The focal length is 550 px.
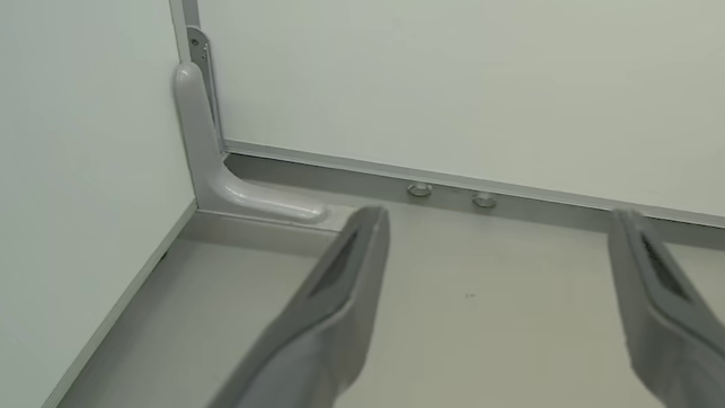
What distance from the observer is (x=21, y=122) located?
0.454 m

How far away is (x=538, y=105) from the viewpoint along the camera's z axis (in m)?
0.714

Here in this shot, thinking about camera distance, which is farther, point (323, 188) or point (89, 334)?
point (323, 188)

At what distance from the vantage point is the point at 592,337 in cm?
61.3

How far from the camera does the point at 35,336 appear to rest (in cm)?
50.0

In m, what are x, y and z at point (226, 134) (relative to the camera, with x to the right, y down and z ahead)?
(-0.187, -0.096, 0.848)

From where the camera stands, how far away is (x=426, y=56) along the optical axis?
710 millimetres

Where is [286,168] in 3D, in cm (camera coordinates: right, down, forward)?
(-10.5, -5.0, 85.7)

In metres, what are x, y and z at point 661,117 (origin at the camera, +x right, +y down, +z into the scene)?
(0.393, -0.117, 0.681)

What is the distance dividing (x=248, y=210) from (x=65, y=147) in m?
0.248

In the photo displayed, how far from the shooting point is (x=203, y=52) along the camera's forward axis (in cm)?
75.7

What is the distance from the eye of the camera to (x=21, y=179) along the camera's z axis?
1.527ft

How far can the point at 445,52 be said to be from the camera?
0.700 m

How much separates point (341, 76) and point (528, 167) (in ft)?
0.938

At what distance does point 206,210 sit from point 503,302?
0.386m

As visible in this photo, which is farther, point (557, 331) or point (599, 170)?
point (599, 170)

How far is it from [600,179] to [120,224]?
0.602 metres

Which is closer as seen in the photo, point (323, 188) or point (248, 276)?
point (248, 276)

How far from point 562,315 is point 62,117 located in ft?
1.760

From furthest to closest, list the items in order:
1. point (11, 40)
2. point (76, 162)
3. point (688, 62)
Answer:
point (688, 62) → point (76, 162) → point (11, 40)

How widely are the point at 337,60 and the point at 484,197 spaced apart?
0.280 meters

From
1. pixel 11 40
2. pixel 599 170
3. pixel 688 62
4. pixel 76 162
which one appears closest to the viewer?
pixel 11 40

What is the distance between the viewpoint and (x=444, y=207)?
0.794 meters
